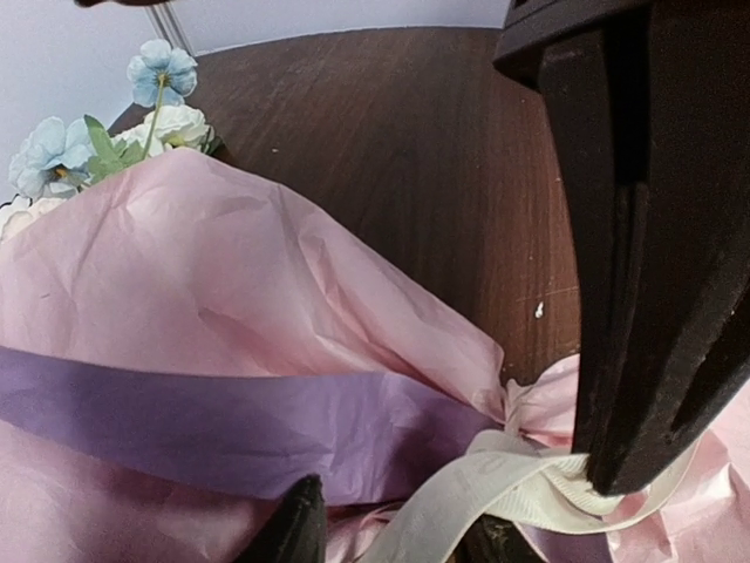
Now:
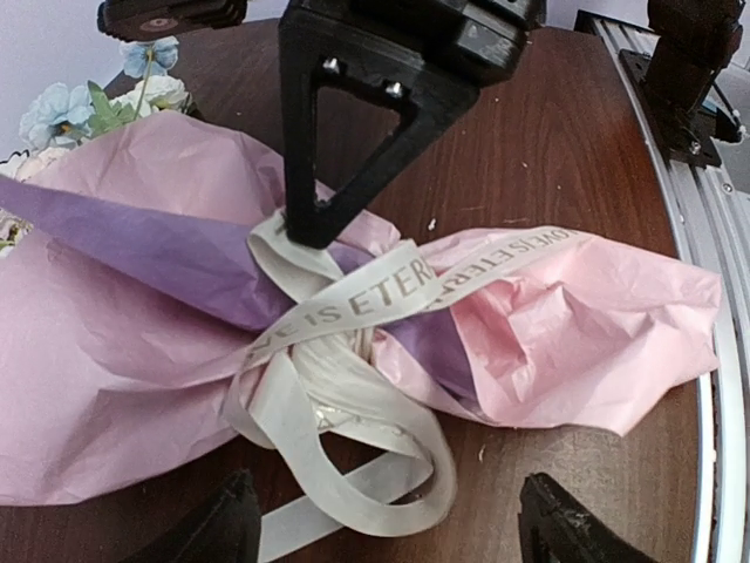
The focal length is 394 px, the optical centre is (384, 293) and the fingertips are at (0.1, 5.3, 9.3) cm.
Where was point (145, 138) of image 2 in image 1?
[151, 191]
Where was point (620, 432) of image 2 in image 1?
out of view
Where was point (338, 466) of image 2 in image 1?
out of view
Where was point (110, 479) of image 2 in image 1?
out of view
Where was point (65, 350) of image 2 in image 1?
out of view
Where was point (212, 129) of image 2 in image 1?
[242, 179]
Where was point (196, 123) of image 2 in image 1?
[220, 169]
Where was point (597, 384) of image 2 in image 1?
out of view
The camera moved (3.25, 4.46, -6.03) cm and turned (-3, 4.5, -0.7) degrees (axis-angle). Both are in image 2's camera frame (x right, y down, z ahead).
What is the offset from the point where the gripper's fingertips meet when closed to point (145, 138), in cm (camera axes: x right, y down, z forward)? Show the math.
In image 1: (151, 191)
Lens distortion: too large to triangulate
Estimated depth ≈ 20.2 cm
Right of the camera ≈ -14.9 cm
Down from the camera ≈ -9.6 cm
From the fingertips = (right, down, depth) - fingertips = (-14.9, -9.6, 20.2) - (0.1, 5.3, 9.3) = (-15.0, -14.9, 10.9) cm
Between the fingers? no
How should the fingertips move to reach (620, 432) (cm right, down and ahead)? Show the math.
In image 1: out of view, so can't triangulate
Estimated depth ≈ 9.3 cm
Right of the camera ≈ 6.7 cm
Down from the camera ≈ 3.9 cm
From the fingertips = (right, down, depth) - fingertips = (6.7, 3.9, 9.3) - (0.1, 5.3, 9.3) = (6.6, -1.4, 0.0) cm
Between the fingers? no
